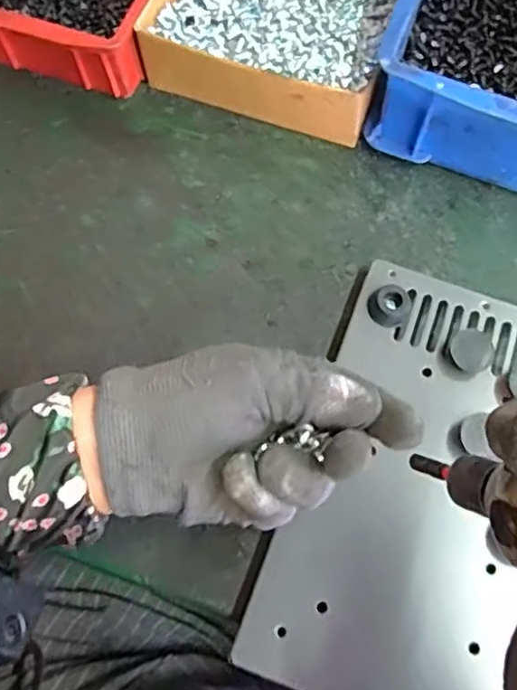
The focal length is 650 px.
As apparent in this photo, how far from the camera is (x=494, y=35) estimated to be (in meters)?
0.424

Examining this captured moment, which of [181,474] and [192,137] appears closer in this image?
[181,474]

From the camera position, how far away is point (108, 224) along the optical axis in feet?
1.416

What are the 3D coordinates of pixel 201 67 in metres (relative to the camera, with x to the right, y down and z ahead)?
(-0.037, -0.183, 0.413)

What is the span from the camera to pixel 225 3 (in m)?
0.448

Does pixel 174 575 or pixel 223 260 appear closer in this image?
pixel 174 575

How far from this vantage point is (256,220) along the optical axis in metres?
0.425

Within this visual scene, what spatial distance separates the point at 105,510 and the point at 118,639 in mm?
212

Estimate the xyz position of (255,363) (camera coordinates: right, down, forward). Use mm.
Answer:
(0, 6, 281)

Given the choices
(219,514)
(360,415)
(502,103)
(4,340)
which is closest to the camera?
(360,415)

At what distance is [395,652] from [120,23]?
0.396 m

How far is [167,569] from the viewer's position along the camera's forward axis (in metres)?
0.367

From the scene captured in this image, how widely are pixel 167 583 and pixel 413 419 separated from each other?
0.168 metres

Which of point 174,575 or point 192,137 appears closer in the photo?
point 174,575

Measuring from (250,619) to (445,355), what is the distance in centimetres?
17.1

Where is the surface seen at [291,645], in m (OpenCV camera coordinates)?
(0.018, 0.140, 0.333)

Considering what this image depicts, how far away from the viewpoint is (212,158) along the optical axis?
17.42 inches

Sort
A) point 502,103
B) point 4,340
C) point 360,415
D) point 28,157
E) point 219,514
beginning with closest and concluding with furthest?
point 360,415 → point 219,514 → point 502,103 → point 4,340 → point 28,157

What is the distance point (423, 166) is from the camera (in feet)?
1.422

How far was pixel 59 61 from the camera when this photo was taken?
445 mm

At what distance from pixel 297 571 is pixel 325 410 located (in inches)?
4.25

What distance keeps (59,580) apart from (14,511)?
0.715ft

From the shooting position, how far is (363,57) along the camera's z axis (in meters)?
0.404
